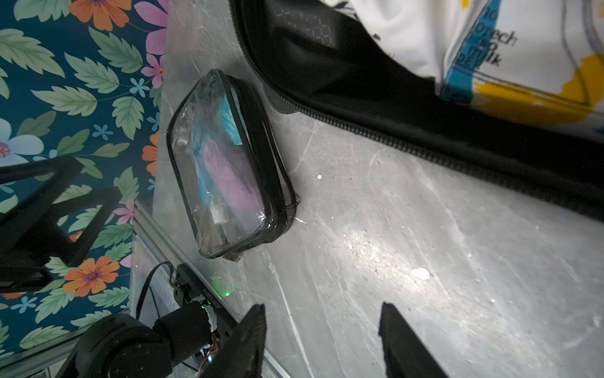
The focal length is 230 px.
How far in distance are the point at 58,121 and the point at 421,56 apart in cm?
56.5

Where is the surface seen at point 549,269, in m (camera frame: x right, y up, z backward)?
(0.153, -0.047, -0.131)

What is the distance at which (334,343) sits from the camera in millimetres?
239

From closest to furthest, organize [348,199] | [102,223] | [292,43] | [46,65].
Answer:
[292,43] → [348,199] → [102,223] → [46,65]

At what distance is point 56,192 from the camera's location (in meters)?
0.199

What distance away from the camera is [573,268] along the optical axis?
124mm

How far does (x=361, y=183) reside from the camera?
0.672 ft

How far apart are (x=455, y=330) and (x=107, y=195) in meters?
0.356

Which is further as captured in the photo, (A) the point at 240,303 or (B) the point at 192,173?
(A) the point at 240,303

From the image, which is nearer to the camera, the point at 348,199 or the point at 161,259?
the point at 348,199

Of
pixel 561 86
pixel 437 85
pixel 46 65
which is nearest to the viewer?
pixel 561 86

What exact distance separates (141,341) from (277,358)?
0.156 metres

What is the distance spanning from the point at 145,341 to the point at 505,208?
1.225 ft

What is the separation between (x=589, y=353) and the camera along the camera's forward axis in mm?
123

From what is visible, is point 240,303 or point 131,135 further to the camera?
point 131,135

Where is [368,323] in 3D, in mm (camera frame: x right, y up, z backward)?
(63, -117, -212)

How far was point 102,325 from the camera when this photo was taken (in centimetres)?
29.9

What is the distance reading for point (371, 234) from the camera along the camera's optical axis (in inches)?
7.99

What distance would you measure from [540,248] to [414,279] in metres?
0.083

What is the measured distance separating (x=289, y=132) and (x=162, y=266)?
0.395 m

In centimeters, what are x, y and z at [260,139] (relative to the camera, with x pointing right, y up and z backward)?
(-4.2, 5.0, -24.9)

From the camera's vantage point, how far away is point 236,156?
0.808ft

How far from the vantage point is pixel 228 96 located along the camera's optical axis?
9.81 inches
